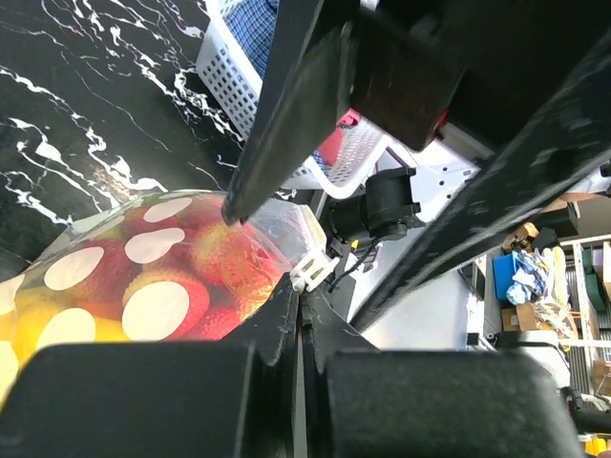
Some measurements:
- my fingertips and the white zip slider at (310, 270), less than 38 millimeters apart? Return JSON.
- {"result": true}
